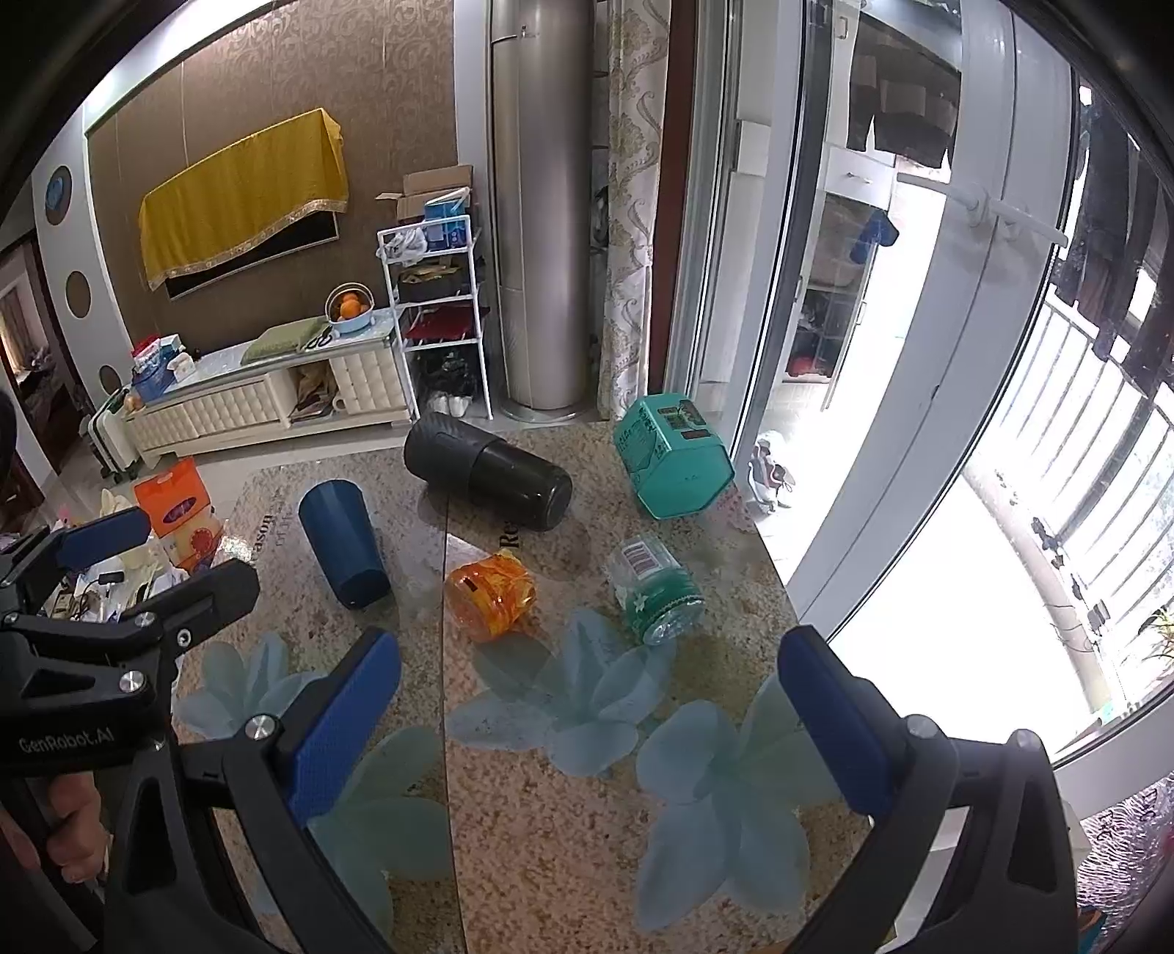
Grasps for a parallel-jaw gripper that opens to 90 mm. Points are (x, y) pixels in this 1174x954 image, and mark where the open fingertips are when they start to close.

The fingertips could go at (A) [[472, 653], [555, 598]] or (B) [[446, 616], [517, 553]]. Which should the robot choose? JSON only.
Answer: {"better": "B", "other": "slips"}

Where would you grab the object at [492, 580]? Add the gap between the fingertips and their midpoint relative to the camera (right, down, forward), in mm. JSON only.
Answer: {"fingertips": [[449, 617], [532, 569]], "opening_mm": 82, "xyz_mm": [-84, 77, 361]}

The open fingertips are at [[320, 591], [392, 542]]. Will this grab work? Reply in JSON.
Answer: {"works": true}

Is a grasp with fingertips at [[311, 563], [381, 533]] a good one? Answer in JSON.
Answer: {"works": true}

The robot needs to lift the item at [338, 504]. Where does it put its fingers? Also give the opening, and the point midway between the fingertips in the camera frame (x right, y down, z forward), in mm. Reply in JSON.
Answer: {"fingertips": [[308, 564], [382, 525]], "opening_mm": 86, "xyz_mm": [-239, 43, 387]}

